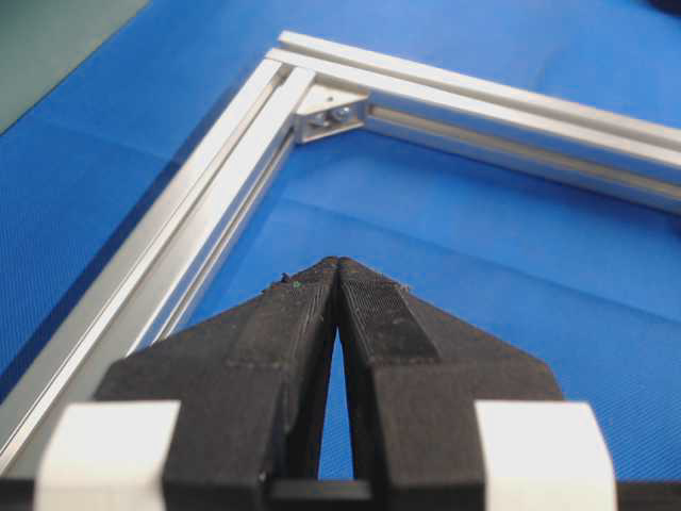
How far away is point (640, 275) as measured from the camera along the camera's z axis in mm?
309

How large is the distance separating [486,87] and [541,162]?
0.162 ft

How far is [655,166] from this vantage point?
0.326 metres

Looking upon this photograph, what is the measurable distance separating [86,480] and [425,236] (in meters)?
0.264

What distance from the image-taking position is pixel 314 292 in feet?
0.391

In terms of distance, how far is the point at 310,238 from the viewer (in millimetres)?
310

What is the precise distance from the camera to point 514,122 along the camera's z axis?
336 millimetres

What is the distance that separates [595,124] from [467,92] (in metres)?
0.066

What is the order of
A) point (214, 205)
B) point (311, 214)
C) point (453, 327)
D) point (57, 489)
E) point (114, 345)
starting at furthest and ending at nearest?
point (311, 214)
point (214, 205)
point (114, 345)
point (453, 327)
point (57, 489)

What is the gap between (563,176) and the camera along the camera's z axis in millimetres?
343

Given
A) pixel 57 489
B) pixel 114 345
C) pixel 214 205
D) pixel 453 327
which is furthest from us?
pixel 214 205

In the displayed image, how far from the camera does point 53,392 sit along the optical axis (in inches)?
8.72

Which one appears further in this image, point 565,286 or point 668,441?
point 565,286

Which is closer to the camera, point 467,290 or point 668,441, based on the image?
point 668,441

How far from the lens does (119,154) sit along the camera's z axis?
1.115ft

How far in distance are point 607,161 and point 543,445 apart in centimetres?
30.3

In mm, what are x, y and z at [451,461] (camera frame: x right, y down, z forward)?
(11, 19, 63)

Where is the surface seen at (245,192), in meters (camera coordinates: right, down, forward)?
(-0.037, -0.026, 0.301)

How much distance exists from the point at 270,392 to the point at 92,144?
0.303 m

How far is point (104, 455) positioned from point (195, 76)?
351mm

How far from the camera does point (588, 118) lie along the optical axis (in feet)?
1.119

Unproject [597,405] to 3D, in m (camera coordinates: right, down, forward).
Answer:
(0.105, 0.060, 0.263)

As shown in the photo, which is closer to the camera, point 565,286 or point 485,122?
point 565,286
